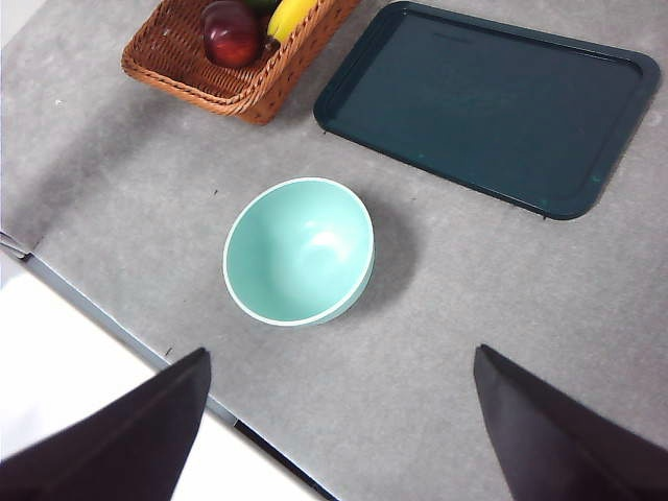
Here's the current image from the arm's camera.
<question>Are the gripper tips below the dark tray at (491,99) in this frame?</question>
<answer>yes</answer>
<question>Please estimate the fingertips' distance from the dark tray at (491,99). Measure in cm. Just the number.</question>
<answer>35.4</answer>
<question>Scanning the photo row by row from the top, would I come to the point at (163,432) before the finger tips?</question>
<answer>no</answer>
